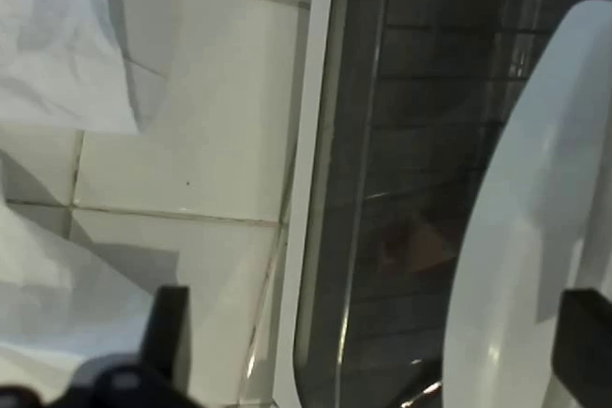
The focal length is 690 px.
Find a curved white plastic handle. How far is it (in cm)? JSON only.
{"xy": [514, 273], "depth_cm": 15.8}
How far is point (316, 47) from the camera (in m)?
0.305
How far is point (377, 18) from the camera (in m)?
0.271
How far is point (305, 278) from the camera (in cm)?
33.3
